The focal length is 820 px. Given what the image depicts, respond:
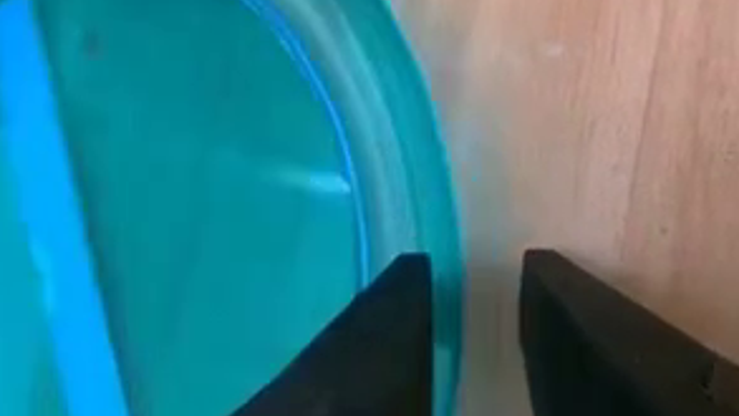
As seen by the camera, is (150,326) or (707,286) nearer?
(707,286)

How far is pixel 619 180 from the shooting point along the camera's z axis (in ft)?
0.341

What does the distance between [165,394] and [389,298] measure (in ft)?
0.184

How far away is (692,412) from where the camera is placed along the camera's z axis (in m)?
0.064

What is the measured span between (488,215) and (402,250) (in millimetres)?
13

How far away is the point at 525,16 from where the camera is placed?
0.357 ft

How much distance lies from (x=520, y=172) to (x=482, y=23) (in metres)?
0.021

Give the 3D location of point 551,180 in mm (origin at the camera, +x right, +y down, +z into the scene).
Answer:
(24, -4, 107)

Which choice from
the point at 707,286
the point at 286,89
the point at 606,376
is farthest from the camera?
the point at 286,89

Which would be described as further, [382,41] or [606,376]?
[382,41]

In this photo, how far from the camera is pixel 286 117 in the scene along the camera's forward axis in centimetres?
12.1

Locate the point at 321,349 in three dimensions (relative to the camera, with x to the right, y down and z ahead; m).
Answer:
(-0.004, 0.013, 0.077)

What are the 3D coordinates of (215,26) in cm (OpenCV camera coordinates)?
(-2.4, -2.8, 12.6)

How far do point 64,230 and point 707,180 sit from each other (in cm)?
10.1

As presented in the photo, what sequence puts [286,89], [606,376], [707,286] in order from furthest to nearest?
[286,89] > [707,286] > [606,376]

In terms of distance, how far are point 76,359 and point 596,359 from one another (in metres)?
0.093

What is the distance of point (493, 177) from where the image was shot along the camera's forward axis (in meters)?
0.110

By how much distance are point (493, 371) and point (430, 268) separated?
0.063 feet

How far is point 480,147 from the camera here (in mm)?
111

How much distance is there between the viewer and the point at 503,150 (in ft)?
0.359

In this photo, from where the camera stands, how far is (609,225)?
0.105m

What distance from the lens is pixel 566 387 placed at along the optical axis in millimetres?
85
